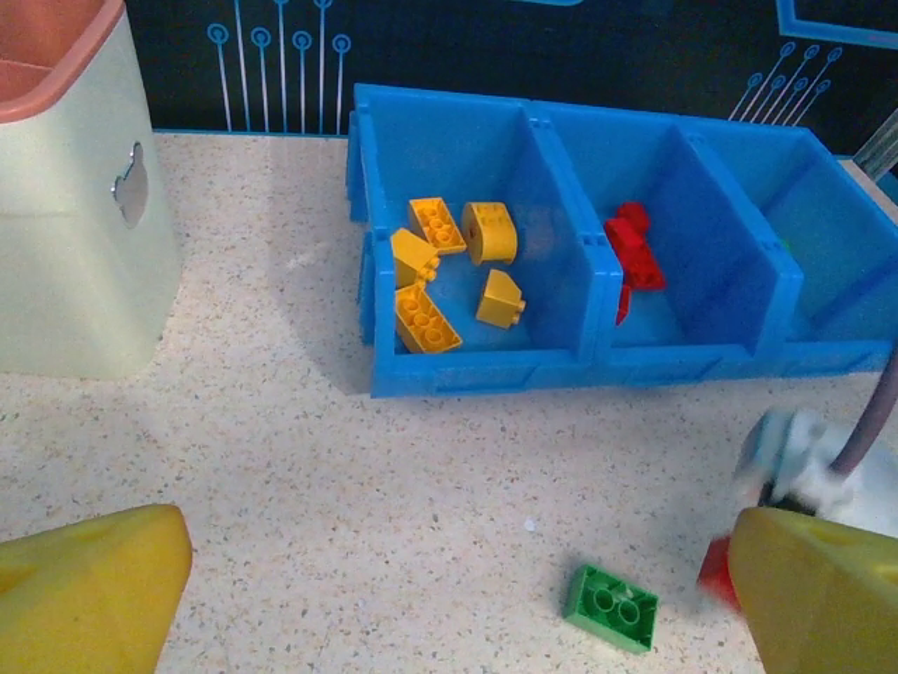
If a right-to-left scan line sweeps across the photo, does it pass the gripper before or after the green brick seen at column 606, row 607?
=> after
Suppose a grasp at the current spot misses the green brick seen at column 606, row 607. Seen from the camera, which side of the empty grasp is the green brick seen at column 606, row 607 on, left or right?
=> right
